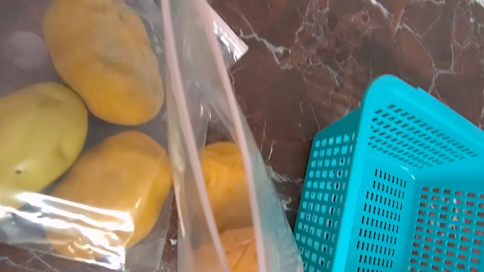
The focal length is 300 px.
Who's farther from the camera here, the yellow wrinkled potato @ (11,147) or the wrinkled orange potato @ (113,191)?
A. the yellow wrinkled potato
B. the wrinkled orange potato
B. the wrinkled orange potato
Does the width of the wrinkled orange potato @ (113,191) exceed 10 cm?
A. Yes
B. No
B. No
